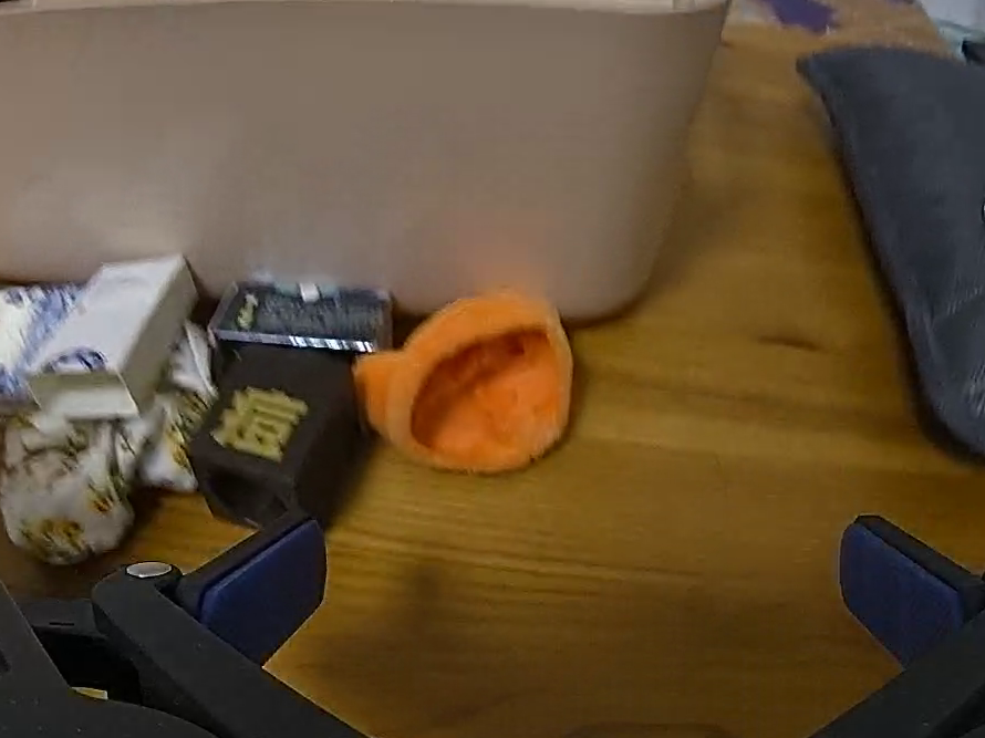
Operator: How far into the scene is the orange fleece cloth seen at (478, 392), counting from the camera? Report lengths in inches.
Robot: Its depth is about 9.2 in.
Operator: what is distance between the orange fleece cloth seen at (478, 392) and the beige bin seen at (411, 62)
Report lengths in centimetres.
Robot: 9.5 cm
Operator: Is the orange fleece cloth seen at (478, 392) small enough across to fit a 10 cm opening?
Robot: yes
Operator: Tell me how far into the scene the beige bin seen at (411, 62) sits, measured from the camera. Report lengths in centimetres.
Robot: Around 18.4 cm.
